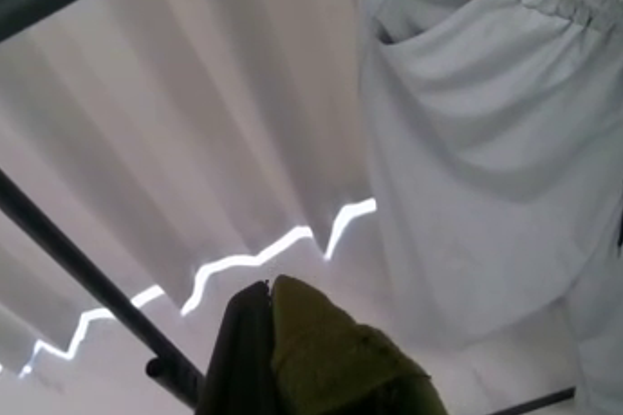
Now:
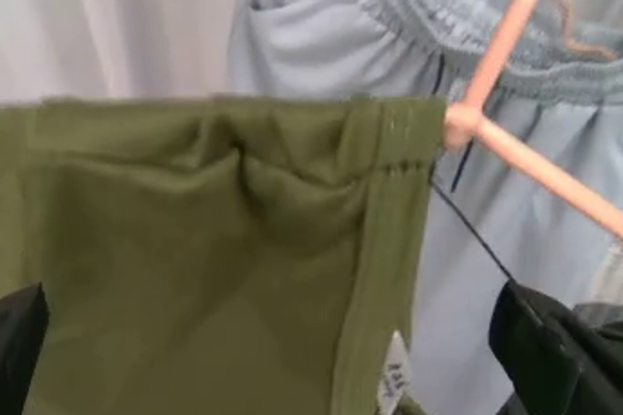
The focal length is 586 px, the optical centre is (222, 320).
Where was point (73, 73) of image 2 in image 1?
[197, 115]
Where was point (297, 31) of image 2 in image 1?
[443, 54]
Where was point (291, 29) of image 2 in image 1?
[436, 54]
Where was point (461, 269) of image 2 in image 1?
out of view
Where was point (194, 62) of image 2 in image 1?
[317, 65]
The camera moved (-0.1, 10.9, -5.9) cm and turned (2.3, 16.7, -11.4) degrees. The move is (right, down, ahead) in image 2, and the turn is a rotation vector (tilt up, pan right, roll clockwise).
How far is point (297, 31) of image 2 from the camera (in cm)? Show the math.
Same point in image 1: (443, 54)
Lens distortion: small
Corrected for the turn = (443, 54) rotated by (-2.3, -16.7, 11.4) degrees = (303, 128)
Disparity in y = 128 - 31 = 97 px
Pixels from centre = 128 - 320 = -192 px
Depth = (focal length · move down - pixels from centre · move ahead) / disparity = (586 · 10.9 - (-192) · (-5.9)) / 97 = (6387.4 - 1132.8) / 97 = 5254.6 / 97 = 54.2 cm
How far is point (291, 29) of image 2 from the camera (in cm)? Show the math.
Same point in image 1: (436, 54)
Lens distortion: small
Corrected for the turn = (436, 54) rotated by (-2.3, -16.7, 11.4) degrees = (297, 126)
Disparity in y = 126 - 29 = 97 px
Pixels from centre = 126 - 320 = -194 px
Depth = (focal length · move down - pixels from centre · move ahead) / disparity = (586 · 10.9 - (-194) · (-5.9)) / 97 = (6387.4 - 1144.6) / 97 = 5242.8 / 97 = 54.0 cm
